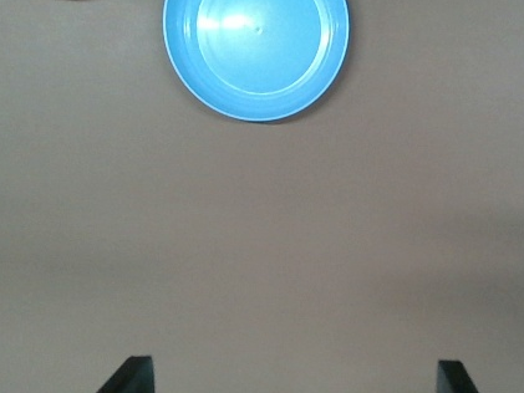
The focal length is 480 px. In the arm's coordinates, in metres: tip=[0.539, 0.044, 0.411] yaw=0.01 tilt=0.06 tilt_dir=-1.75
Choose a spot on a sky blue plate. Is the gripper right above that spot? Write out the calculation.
Sky blue plate: pixel (257, 23)
Where the gripper would land: (322, 185)
Offset right in the image ≈ -0.069 m
Offset up in the image ≈ 0.185 m
Image right, in the arm's axes = (cos(yaw), sin(yaw)) = (cos(0.01), sin(0.01)) = (1.000, 0.010)
Image up, in the arm's axes = (-sin(yaw), cos(yaw)) = (-0.010, 1.000)
Move = offset right × image right + offset up × image up = -0.069 × (1.000, 0.010) + 0.185 × (-0.010, 1.000) = (-0.071, 0.184) m
Target = tip + move = (0.539, 0.044) + (-0.071, 0.184) = (0.468, 0.228) m
Distance to move = √((-0.071)² + 0.184²) = 0.197 m
Lined up (within 0.02 m)? 0.197 ≥ 0.02, so no
